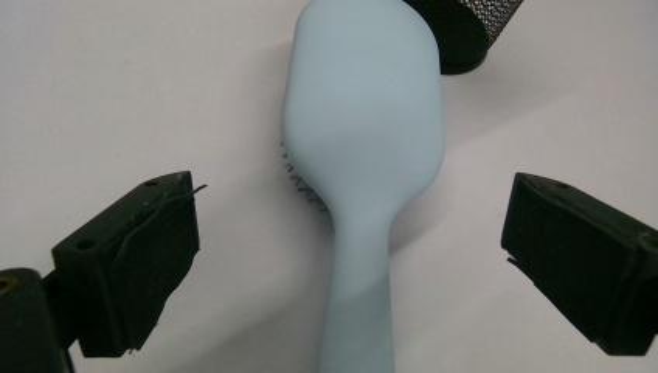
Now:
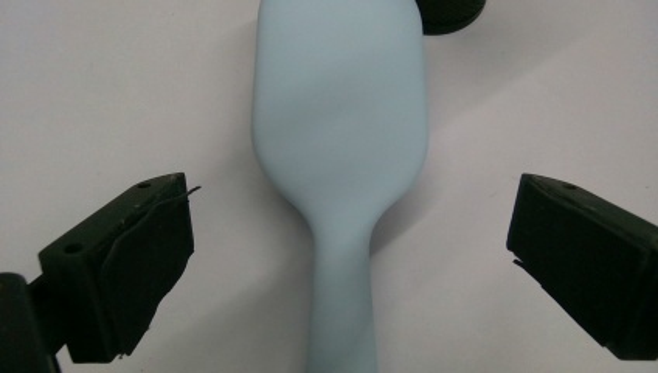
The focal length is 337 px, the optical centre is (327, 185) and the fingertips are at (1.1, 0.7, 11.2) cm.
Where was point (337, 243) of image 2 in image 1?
[359, 230]
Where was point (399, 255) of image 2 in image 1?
[413, 262]
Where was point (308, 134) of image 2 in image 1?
[336, 125]
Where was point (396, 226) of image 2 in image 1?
[411, 233]
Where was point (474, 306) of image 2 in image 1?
[483, 319]
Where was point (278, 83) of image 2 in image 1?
[311, 74]
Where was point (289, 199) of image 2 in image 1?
[313, 187]
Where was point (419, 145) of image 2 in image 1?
[439, 147]
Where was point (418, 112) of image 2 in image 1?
[438, 118]
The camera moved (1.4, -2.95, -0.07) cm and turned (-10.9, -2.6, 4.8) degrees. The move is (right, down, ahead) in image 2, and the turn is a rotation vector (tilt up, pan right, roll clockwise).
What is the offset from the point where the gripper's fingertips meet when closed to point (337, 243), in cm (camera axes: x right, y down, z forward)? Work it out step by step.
In image 1: (359, 230)
Lens distortion: small
Without the rotation = (359, 230) rotated by (10.9, 2.6, -4.8) degrees = (375, 162)
Disparity in y = 162 − 243 = -81 px
Pixels from centre = 162 − 185 = -23 px
Depth = (focal length × move down − pixels from centre × move ahead) / disparity = (337 × (-2.95) − (-23) × (-0.07)) / (-81) = (-994.15 − 1.61) / (-81) = -995.76 / (-81) = 12.3 cm
Right of the camera = (x − centre x) × depth / focal length = (337 − 327) × 12.3 / 337 = 0.4 cm
Down from the camera = (y − centre y) × depth / focal length = (243 − 185) × 12.3 / 337 = 2.1 cm
From the fingertips = (right, down, depth) − fingertips = (0.4, 2.1, 12.3) − (1.1, 0.7, 11.2) = (-0.7, 1.4, 1.1) cm
Between the fingers? maybe
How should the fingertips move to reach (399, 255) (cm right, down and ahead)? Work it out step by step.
In image 1: (413, 262)
Lens distortion: small
Without the rotation = (413, 262) rotated by (10.9, 2.6, -4.8) degrees = (431, 189)
Disparity in y = 189 − 255 = -66 px
Pixels from centre = 189 − 185 = 4 px
Depth = (focal length × move down − pixels from centre × move ahead) / disparity = (337 × (-2.95) − 4 × (-0.07)) / (-66) = (-994.15 − (-0.28)) / (-66) = -993.87 / (-66) = 15.1 cm
Right of the camera = (x − centre x) × depth / focal length = (399 − 327) × 15.1 / 337 = 3.2 cm
Down from the camera = (y − centre y) × depth / focal length = (255 − 185) × 15.1 / 337 = 3.1 cm
From the fingertips = (right, down, depth) − fingertips = (3.2, 3.1, 15.1) − (1.1, 0.7, 11.2) = (2.1, 2.4, 3.9) cm
Between the fingers? no
